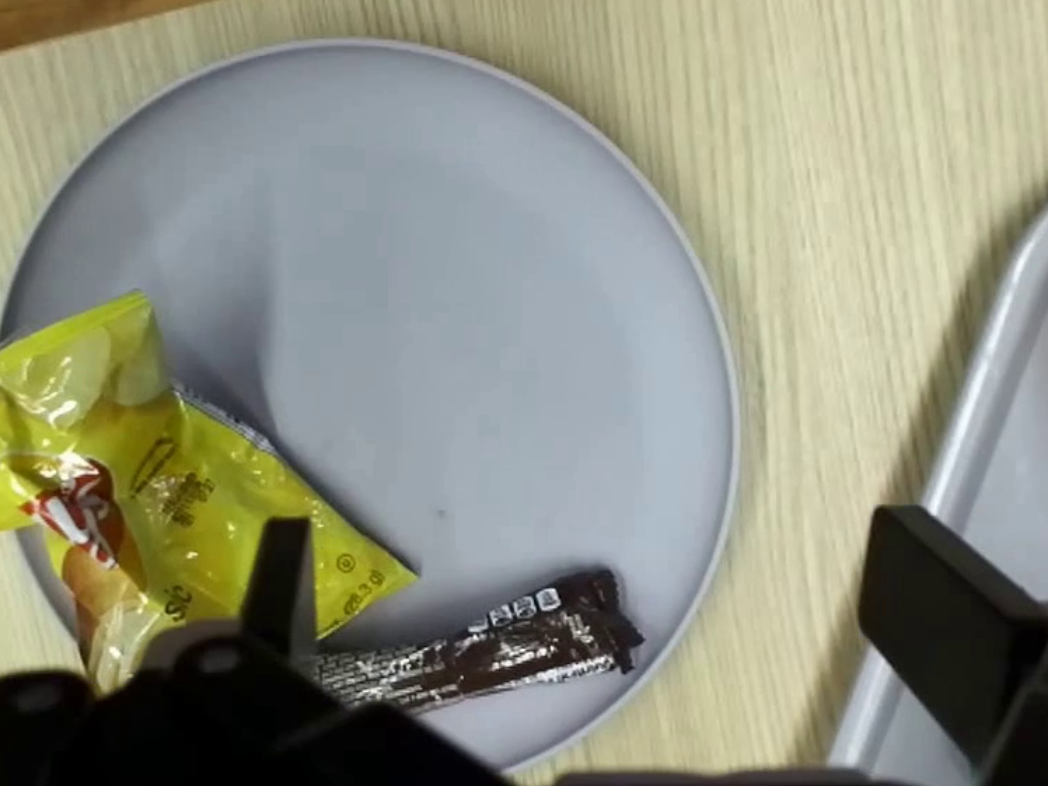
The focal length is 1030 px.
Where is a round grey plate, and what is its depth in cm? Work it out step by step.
Pixel: (397, 243)
Opposite edges: (154, 98), (697, 602)
Size in the image = √((697 − 154)² + (602 − 98)²) = 741 px
True size ≈ 25.7 cm
Depth = focal length × true size / size in the image = 1030 × 25.7 / 741 = 35.7 cm
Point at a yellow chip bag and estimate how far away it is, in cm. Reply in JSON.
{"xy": [67, 446], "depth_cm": 32.4}
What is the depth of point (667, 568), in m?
0.354
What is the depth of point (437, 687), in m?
0.372
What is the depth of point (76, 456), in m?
0.325
